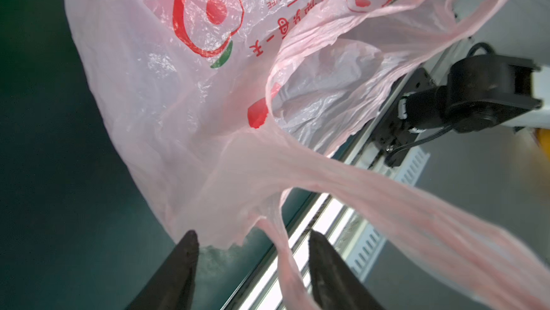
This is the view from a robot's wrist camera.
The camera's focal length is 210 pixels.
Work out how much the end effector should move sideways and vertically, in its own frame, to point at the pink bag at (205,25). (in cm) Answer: 4.2 cm left, then 7.7 cm up
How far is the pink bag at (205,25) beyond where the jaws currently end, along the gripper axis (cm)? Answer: ~13.7 cm
